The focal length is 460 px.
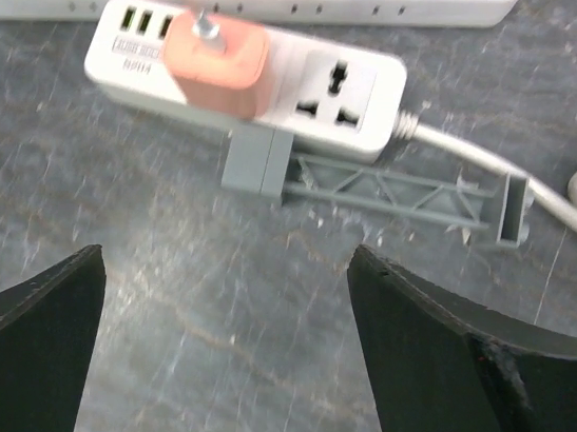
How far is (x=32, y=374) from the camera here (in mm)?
89

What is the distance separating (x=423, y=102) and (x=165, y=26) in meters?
0.141

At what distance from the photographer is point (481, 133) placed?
24.8 centimetres

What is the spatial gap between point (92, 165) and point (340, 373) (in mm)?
173

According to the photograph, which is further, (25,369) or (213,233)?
(213,233)

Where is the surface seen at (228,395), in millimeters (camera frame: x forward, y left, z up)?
(230, 31, -91)

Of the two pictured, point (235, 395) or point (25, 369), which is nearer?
point (25, 369)

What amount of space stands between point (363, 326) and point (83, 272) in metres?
0.081

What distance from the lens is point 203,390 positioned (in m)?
0.230

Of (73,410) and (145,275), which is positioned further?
(145,275)

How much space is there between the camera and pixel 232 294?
0.237m

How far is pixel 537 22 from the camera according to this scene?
10.06 inches

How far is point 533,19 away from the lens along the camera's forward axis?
0.256 m

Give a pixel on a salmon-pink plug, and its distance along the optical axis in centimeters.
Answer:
(216, 65), 17.6 centimeters

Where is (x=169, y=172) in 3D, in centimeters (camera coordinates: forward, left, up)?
(24.5, 6.6, 2.4)

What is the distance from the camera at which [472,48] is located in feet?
0.833

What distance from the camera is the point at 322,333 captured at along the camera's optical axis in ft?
0.768

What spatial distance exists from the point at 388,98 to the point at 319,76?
0.112 feet

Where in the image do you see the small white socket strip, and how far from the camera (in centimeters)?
(335, 91), 21.9 centimeters
